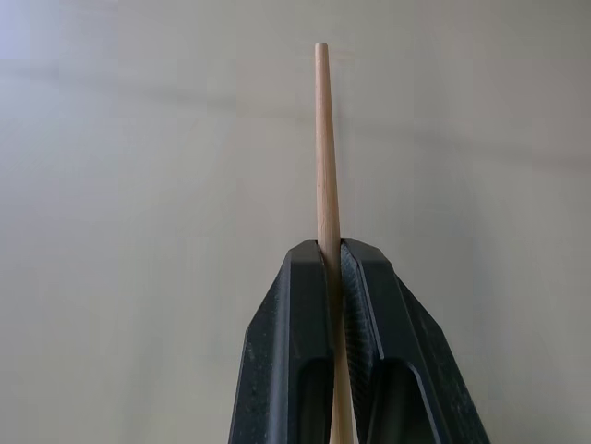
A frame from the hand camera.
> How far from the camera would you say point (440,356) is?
around 61 mm
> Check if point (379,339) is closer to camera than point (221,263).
yes
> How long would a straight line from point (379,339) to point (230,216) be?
around 100 mm
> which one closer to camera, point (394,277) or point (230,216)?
point (394,277)
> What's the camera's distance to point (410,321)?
around 65 mm
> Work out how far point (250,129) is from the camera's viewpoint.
around 169 mm
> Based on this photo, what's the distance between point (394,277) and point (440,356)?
around 17 mm
